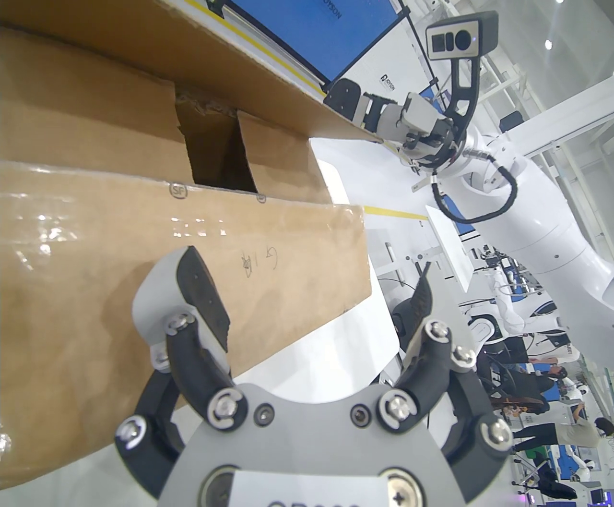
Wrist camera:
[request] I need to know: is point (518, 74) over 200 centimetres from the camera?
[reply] Yes.
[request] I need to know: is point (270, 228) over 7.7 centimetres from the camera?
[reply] Yes.
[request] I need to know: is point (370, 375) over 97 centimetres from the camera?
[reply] No.
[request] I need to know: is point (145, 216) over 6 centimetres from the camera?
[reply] Yes.
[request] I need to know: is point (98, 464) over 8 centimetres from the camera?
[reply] Yes.
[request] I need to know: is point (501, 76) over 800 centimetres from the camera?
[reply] No.
